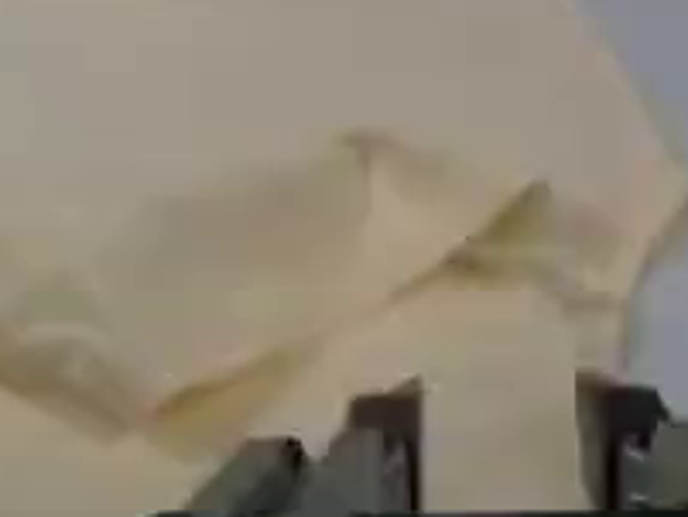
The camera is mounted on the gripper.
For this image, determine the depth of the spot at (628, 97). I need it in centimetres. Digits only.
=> 42.2
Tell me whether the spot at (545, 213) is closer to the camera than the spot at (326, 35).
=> Yes.
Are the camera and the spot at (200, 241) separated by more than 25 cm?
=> Yes.
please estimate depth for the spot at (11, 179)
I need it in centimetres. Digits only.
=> 36.5
